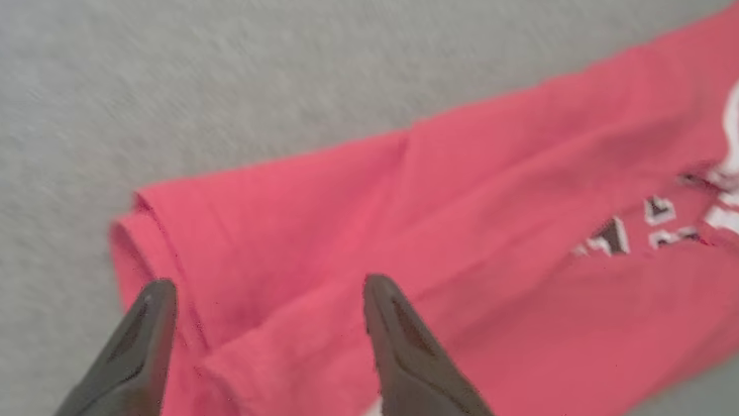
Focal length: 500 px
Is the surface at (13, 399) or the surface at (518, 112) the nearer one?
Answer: The surface at (13, 399).
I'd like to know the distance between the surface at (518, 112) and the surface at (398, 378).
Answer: Approx. 16.4 centimetres.
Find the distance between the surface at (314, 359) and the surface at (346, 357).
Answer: Approx. 1.1 centimetres.
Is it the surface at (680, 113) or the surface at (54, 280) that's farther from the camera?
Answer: The surface at (680, 113).
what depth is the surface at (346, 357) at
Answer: Approx. 14.5 centimetres.
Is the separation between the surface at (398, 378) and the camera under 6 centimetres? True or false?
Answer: False.
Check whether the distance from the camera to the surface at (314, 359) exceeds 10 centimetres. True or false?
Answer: True.
